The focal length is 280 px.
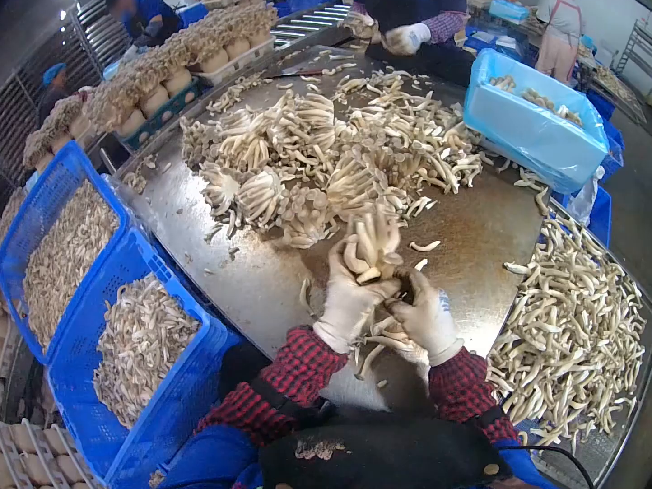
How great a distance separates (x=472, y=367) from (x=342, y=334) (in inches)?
7.04

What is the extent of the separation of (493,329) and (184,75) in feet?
4.873

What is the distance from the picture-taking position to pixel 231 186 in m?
0.695

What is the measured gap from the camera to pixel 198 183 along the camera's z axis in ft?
2.697

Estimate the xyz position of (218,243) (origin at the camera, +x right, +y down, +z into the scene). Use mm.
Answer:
(-285, -3, 697)

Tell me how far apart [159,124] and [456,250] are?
4.035 ft

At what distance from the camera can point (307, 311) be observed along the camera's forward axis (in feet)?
1.931

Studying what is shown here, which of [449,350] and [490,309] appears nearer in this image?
[449,350]

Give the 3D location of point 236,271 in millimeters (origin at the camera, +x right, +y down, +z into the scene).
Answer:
(-222, 65, 660)

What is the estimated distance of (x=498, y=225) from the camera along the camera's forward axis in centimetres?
61.6

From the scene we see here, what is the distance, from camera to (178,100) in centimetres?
102.4

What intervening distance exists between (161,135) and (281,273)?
0.879 metres

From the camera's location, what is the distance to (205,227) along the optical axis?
2.394 ft

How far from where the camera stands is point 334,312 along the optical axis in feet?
1.169

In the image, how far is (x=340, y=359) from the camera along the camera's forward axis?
35.1 centimetres

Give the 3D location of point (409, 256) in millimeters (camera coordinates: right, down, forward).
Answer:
(187, 27, 607)

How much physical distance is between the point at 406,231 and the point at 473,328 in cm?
27.2

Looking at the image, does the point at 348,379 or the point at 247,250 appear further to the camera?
the point at 247,250

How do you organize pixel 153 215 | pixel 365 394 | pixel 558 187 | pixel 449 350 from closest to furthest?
pixel 449 350 → pixel 365 394 → pixel 558 187 → pixel 153 215

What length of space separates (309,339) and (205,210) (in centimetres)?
58.0

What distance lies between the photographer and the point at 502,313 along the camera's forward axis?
1.713ft

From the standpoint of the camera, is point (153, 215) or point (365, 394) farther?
point (153, 215)

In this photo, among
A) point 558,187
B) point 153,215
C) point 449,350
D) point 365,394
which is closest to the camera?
point 449,350
